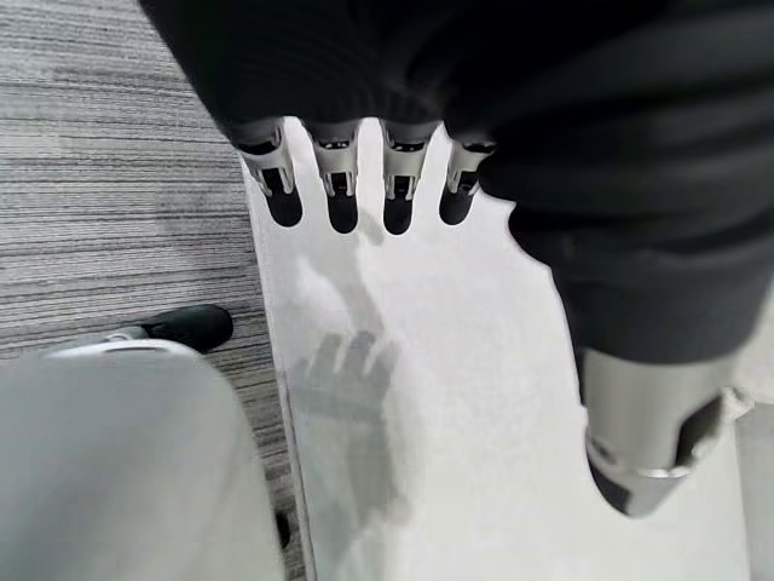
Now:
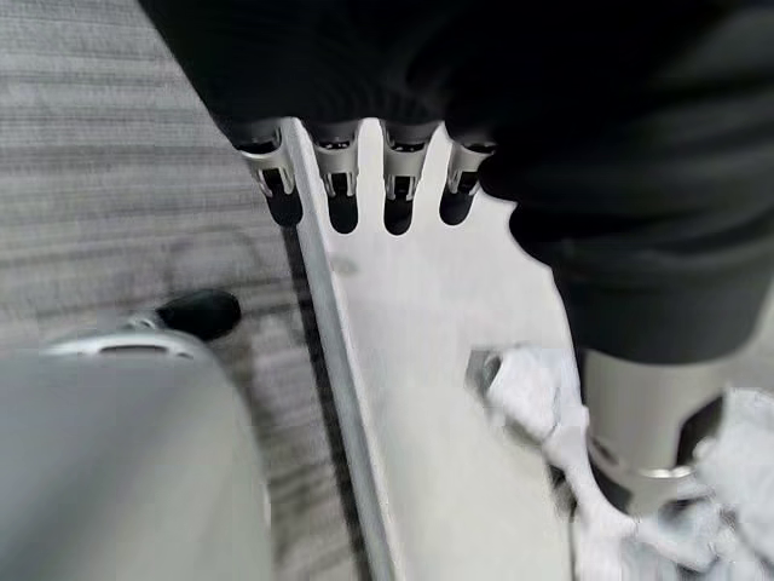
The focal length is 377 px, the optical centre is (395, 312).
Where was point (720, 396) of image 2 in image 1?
on the gripper
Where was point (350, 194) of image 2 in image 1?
on the gripper
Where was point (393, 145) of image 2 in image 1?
on the gripper
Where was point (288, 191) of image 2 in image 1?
on the gripper
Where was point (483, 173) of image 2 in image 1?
on the gripper
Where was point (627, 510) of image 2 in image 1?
on the gripper
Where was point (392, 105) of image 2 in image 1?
on the gripper
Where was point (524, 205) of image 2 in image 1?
on the gripper
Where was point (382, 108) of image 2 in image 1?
on the gripper
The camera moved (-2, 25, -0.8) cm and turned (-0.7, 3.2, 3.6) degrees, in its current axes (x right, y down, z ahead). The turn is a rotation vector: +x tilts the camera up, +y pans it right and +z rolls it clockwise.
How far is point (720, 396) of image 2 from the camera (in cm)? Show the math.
Same point in image 1: it moves with the camera, so can't triangulate
Estimated depth ≈ 6.4 cm
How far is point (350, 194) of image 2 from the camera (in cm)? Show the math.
Same point in image 1: it moves with the camera, so can't triangulate
Estimated depth ≈ 17.3 cm
